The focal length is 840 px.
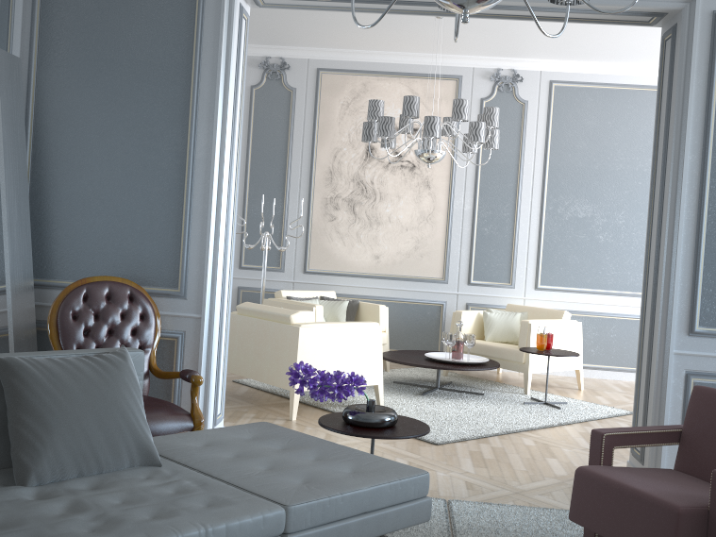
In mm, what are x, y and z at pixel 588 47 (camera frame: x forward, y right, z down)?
(6750, 1856, -1781)

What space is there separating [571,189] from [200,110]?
435 cm

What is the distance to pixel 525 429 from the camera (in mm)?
5003

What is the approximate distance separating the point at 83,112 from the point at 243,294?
380 centimetres

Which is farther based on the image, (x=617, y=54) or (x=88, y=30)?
(x=617, y=54)

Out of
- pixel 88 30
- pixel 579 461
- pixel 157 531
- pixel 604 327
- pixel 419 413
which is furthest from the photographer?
pixel 604 327

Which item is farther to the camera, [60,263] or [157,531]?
[60,263]

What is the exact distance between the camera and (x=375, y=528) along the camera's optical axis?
7.87 feet

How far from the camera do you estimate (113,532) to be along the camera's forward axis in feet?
6.16

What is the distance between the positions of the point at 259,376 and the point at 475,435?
1352 mm

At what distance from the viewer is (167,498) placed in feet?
7.02

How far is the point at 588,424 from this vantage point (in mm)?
5349

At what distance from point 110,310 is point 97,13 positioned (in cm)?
140

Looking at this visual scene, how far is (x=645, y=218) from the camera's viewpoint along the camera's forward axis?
288 inches

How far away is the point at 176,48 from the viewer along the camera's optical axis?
3.86 metres

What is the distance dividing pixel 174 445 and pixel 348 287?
16.0 feet

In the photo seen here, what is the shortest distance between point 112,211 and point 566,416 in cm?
322

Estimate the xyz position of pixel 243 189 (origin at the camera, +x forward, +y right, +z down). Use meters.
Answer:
(7.53, -1.03, -0.72)

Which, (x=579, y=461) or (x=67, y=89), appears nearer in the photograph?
(x=67, y=89)

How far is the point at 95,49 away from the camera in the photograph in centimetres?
388

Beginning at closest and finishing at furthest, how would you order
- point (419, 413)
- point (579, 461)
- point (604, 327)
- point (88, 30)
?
point (88, 30) → point (579, 461) → point (419, 413) → point (604, 327)

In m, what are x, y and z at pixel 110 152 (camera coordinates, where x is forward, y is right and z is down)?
(3.89, -1.16, -0.54)

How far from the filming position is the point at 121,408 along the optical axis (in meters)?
2.36
